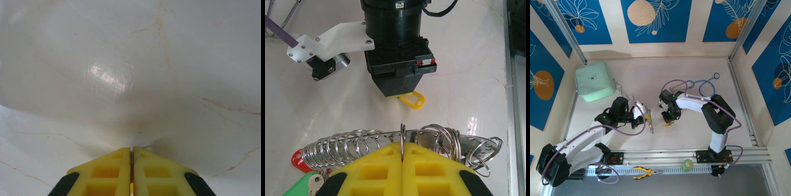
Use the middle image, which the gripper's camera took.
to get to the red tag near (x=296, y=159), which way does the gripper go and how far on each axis 0.122 meters to the left, 0.095 meters down, 0.079 meters forward.
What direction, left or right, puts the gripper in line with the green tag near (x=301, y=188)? Left.
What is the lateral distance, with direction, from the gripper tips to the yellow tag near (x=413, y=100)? 0.017 meters to the right.
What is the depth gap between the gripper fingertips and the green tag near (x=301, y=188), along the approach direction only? 0.056 meters.
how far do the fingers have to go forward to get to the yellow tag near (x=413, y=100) 0.159 meters.
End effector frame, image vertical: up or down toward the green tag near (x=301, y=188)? Down.
